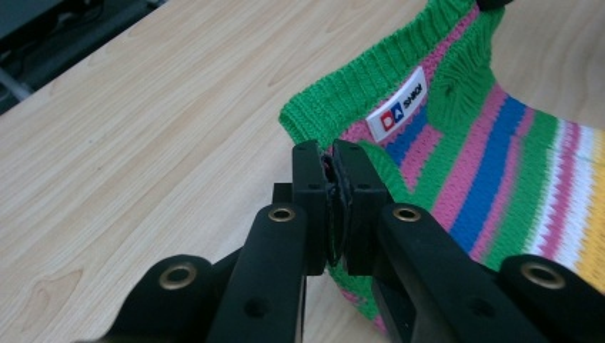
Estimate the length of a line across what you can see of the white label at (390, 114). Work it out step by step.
Real size ≈ 4.1 cm
Endpoints: (371, 134), (426, 79)
Size in pixels = √((426 − 371)² + (134 − 79)²) = 78 px
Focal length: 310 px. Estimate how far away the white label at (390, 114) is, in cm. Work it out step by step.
Depth = focal length × real size ÷ size in pixels = 310 × 4.1 ÷ 78 = 16.3 cm
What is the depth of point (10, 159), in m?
0.233
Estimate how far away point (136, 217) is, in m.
0.194
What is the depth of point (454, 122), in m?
0.188
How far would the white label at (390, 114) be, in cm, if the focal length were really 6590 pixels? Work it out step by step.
Depth = focal length × real size ÷ size in pixels = 6590 × 4.1 ÷ 78 = 346.4 cm
